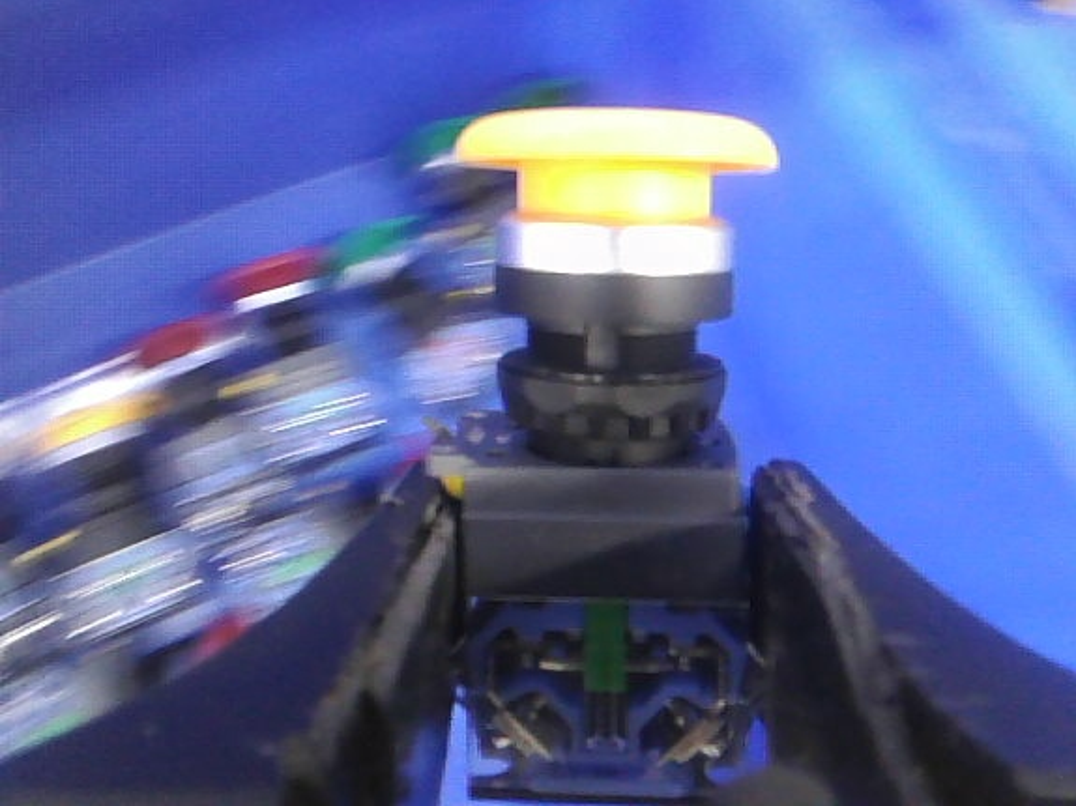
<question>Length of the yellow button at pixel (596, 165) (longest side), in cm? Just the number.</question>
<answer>3.5</answer>
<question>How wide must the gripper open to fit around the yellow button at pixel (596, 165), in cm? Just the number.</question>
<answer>1.3</answer>
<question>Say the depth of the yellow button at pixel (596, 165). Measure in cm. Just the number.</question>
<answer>10.7</answer>
